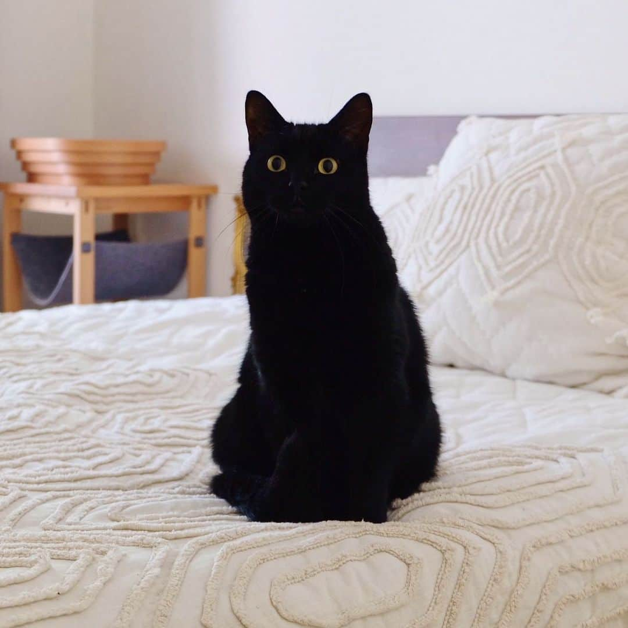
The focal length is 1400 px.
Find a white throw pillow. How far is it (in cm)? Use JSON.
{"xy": [400, 209], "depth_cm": 234.3}
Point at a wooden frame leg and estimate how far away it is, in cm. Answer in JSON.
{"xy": [84, 253], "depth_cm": 290.5}
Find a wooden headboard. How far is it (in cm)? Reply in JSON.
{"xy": [409, 143], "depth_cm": 261.9}
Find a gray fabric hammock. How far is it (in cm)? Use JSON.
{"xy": [110, 267], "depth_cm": 295.8}
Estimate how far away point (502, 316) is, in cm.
213.1
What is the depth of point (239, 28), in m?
3.066
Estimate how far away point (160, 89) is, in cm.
331.8
